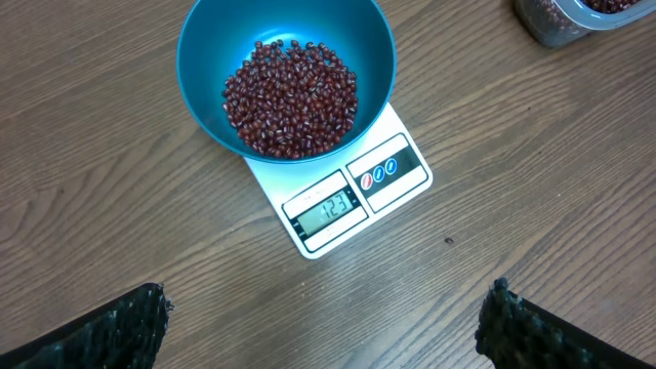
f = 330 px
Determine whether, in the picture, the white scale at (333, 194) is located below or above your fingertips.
In the picture, the white scale at (333, 194) is above the fingertips.
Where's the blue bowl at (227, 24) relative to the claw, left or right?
Compared with the jaws, the blue bowl at (227, 24) is off to the left.
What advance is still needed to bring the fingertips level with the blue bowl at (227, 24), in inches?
The fingertips would draw even with the blue bowl at (227, 24) after a forward move of 9.9in.
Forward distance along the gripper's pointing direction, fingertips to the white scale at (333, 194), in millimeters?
The approach depth from the fingertips to the white scale at (333, 194) is about 215mm.
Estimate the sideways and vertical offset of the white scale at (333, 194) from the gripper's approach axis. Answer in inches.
To line the gripper up with the white scale at (333, 194) in its own frame, it should move 0.2in to the right and 3.0in down.
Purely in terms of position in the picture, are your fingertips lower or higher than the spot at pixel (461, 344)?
In the picture, the fingertips appear higher than the spot at pixel (461, 344).
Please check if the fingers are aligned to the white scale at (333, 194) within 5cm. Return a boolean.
false
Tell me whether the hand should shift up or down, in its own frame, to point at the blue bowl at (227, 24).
In gripper coordinates, the vertical direction toward the blue bowl at (227, 24) is up.
